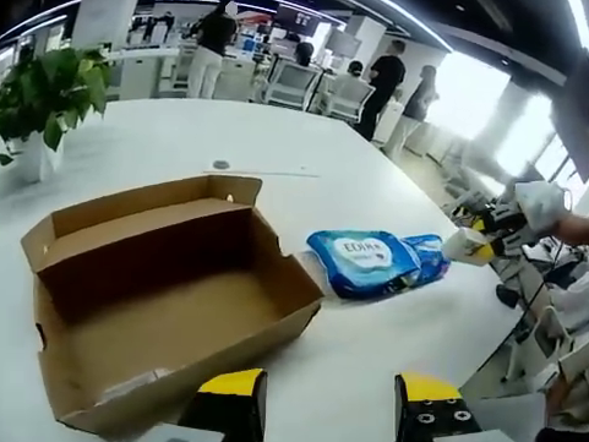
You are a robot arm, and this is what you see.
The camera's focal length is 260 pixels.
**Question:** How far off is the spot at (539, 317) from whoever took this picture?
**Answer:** 94.8 centimeters

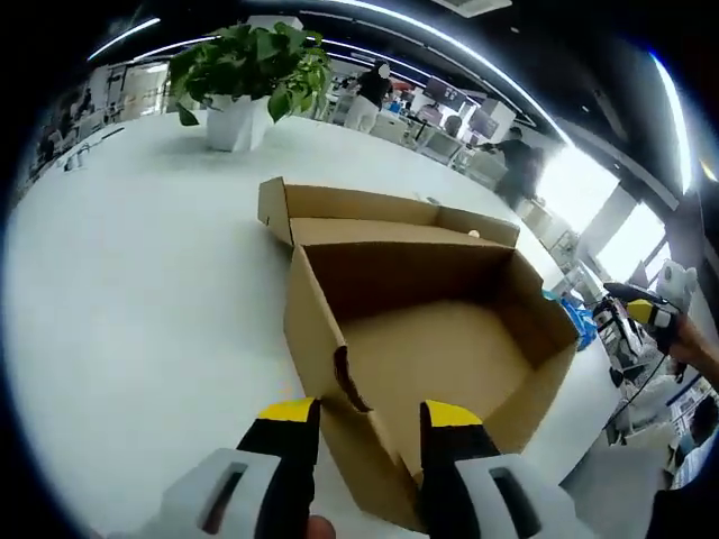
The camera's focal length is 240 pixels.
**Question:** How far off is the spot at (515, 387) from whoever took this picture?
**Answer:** 22.5 centimeters

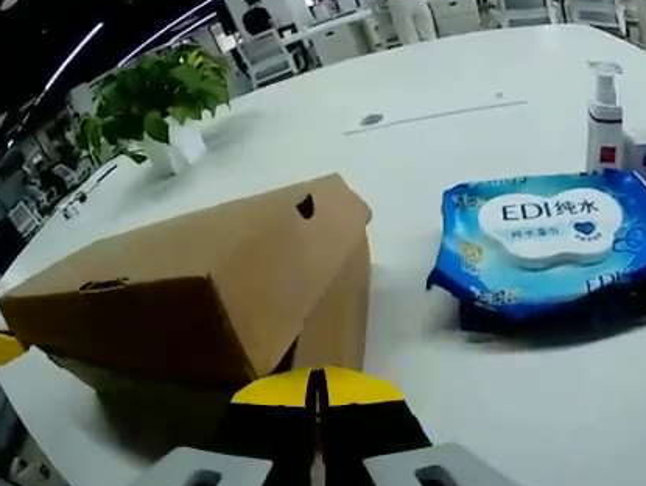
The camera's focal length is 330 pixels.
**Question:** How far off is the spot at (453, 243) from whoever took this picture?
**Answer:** 20.1 centimeters

